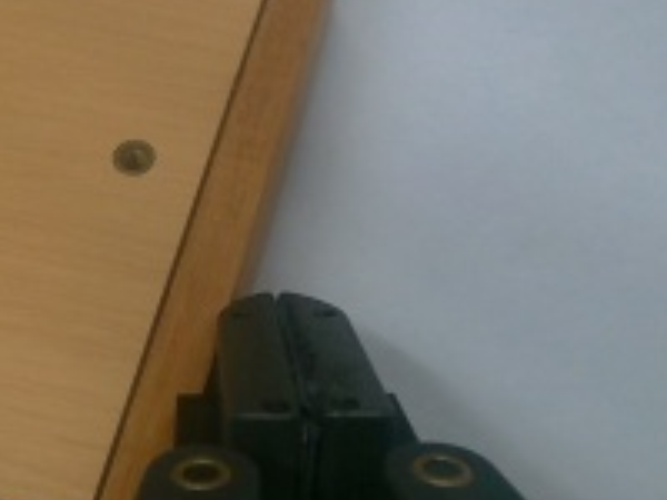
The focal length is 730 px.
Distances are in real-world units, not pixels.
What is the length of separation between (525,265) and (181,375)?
0.073 metres

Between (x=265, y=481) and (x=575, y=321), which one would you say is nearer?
(x=265, y=481)

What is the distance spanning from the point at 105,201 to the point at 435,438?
6.6 cm

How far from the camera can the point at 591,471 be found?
0.119 metres

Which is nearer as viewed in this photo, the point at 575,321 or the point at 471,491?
the point at 471,491

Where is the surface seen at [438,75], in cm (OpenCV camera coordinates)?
(1.9, -3.3, 14.7)

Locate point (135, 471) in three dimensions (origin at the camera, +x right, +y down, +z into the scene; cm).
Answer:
(-2.1, 2.4, 7.5)

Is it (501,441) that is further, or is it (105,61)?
(501,441)

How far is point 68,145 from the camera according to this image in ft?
0.293

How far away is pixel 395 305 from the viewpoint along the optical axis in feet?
0.418

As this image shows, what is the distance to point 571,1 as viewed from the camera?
15.7cm

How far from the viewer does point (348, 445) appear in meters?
0.073

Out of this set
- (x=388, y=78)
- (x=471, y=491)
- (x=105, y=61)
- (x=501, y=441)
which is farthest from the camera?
(x=388, y=78)

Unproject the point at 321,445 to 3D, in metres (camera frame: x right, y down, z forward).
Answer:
(-0.001, 0.019, 0.072)

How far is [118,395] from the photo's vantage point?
7.8cm

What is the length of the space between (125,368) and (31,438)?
0.022m

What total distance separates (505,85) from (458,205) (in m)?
0.028

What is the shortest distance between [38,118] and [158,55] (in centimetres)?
1.8

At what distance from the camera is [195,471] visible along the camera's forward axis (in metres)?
0.066

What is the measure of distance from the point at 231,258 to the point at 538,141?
0.257 feet

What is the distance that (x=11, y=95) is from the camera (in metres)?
0.091

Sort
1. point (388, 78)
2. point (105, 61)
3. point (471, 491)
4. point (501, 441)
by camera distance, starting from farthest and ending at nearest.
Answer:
1. point (388, 78)
2. point (501, 441)
3. point (105, 61)
4. point (471, 491)

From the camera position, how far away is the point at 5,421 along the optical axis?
0.090 meters
